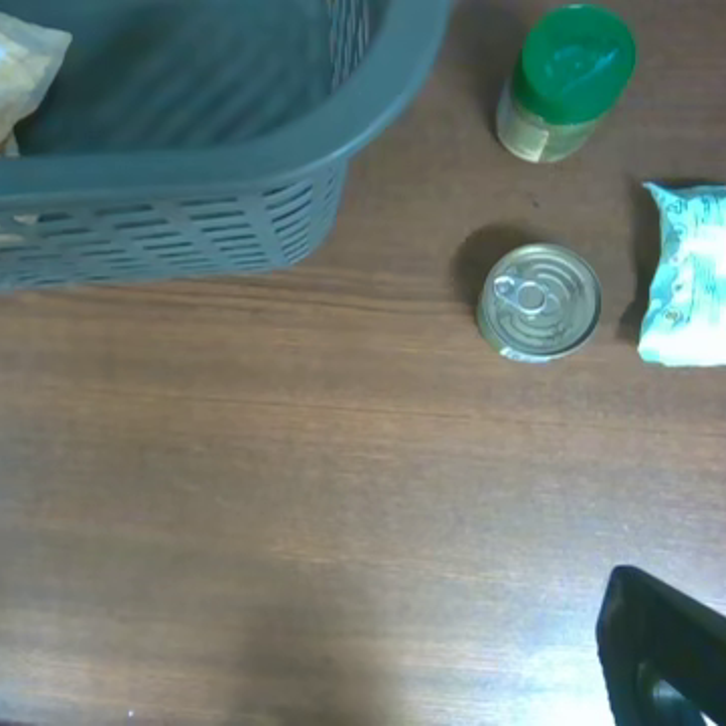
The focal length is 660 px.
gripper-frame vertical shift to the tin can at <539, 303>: 7.3 centimetres down
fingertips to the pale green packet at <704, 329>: 42.9 centimetres
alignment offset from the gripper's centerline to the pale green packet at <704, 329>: 27.8 centimetres to the right; 8.3 centimetres down
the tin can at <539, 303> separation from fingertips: 38.6 centimetres
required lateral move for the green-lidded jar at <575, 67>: right
